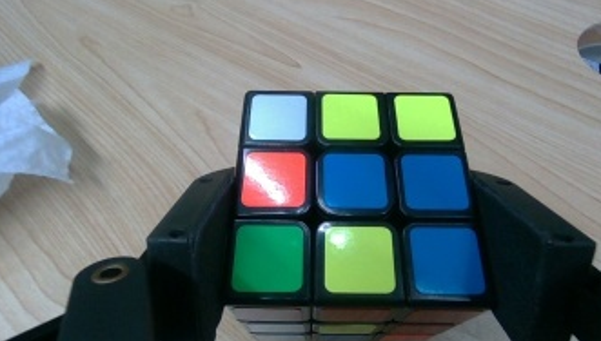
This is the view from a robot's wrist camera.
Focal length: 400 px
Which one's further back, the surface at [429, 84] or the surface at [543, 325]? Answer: The surface at [429, 84] is the more distant one.
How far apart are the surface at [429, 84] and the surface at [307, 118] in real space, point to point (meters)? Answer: Approximately 0.139 metres.
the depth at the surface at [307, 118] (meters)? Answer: About 0.090 metres from the camera.
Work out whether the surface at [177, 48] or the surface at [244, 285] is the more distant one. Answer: The more distant is the surface at [177, 48].
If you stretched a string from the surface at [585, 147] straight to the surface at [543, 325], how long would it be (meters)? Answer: roughly 0.147 metres
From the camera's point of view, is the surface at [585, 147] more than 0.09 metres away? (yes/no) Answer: yes
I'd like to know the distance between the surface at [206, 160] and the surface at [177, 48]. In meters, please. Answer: Roughly 0.093 metres.
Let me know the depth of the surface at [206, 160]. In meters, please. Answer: About 0.197 metres from the camera.
